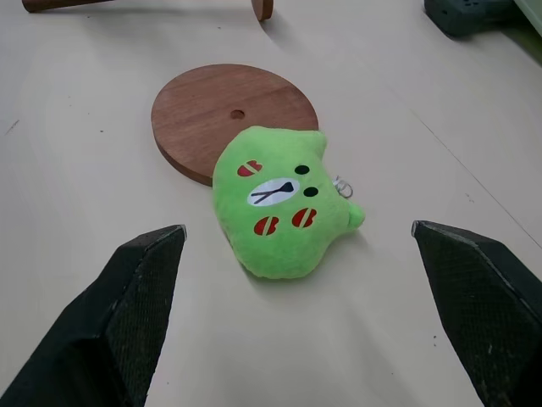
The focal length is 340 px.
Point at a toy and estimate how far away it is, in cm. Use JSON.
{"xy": [281, 211], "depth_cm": 19.8}
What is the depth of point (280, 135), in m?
0.226
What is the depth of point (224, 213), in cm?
21.5
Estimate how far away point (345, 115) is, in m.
0.320
